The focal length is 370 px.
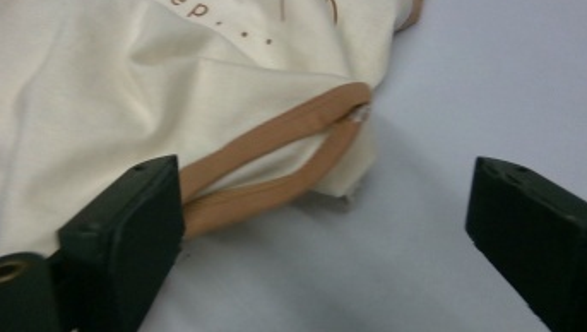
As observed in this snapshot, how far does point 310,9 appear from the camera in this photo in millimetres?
167

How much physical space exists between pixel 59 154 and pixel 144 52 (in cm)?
5.5

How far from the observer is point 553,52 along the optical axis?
0.581ft

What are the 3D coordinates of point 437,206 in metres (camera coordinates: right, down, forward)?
(0.057, 0.016, 0.147)

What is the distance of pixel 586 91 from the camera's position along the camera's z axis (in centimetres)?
16.8

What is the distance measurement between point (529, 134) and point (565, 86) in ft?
0.112

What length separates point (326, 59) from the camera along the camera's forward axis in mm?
161

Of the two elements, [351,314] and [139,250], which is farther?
[351,314]

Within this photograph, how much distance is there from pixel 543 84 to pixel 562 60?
19 mm

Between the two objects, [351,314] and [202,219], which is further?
[351,314]

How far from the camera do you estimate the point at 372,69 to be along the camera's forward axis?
172mm

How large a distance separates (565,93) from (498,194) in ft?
0.406

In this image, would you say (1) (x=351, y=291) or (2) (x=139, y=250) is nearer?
(2) (x=139, y=250)

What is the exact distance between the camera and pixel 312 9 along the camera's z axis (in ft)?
0.547

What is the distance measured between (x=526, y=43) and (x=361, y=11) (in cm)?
8.2

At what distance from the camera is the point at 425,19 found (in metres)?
0.186

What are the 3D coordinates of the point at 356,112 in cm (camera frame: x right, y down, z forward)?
(2.1, -1.8, 12.3)

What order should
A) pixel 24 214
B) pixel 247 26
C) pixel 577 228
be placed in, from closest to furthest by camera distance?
1. pixel 577 228
2. pixel 24 214
3. pixel 247 26

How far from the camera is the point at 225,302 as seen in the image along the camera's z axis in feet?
0.437

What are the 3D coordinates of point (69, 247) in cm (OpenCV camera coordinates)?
(-3.9, 1.4, 6.4)

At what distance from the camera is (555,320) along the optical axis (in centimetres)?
6.7

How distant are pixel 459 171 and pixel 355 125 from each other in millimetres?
60

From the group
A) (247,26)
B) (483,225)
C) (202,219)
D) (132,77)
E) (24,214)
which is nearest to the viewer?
(483,225)
